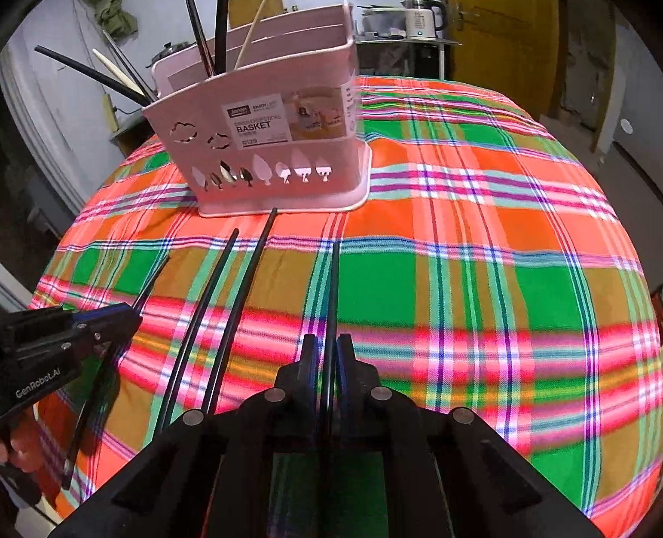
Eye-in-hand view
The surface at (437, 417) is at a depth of sixty-eight millimetres.
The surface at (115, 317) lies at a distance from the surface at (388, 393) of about one hundred seventy-one millimetres.
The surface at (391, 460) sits fifty millimetres from the camera.
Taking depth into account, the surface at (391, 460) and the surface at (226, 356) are one hundred seven millimetres apart.
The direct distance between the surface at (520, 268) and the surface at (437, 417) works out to one hundred twelve millimetres.
